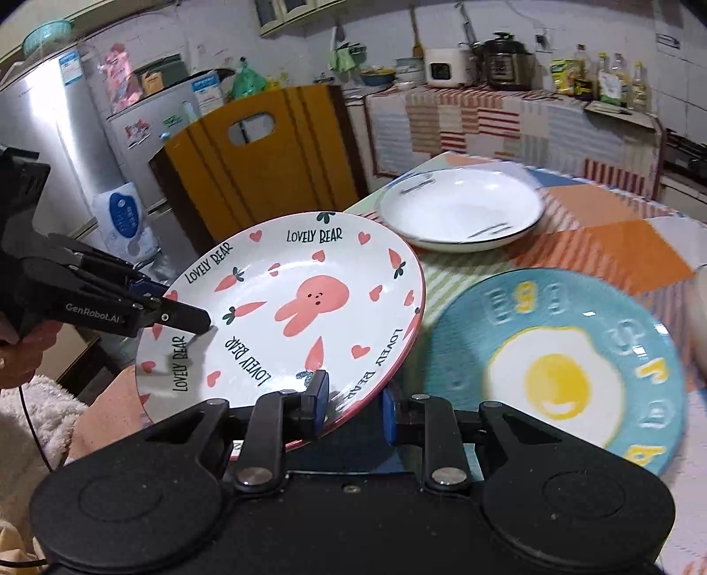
How far back from the lens is the blue fried-egg plate @ x=574, y=362? No need to be exact. Spell it out. If it isn't there, say 'absent'. Eight inches
Would you say the spot at pixel x=489, y=442 or the plain white deep plate @ x=462, y=210 is farther from the camera? If it isn't there, say 'absent'. The plain white deep plate @ x=462, y=210
